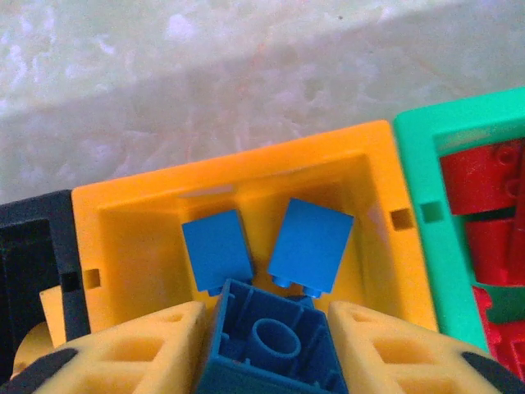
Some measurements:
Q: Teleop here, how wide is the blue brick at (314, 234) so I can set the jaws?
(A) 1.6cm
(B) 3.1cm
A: B
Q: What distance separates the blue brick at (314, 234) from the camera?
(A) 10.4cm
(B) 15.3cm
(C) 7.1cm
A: B
